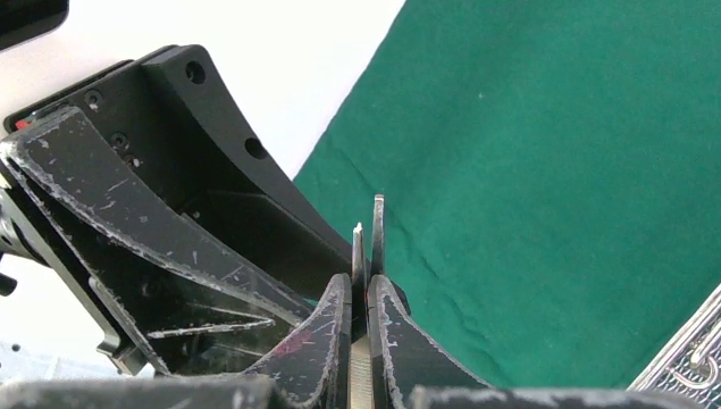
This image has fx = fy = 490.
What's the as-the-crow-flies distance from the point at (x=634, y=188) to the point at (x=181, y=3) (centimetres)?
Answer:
61.5 cm
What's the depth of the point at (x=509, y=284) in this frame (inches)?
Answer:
14.9 in
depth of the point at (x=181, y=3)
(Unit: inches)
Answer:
26.7 in
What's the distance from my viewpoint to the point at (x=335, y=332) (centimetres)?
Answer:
9.7 cm
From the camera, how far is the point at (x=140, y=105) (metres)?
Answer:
0.167 m
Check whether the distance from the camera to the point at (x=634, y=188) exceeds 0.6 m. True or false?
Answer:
false
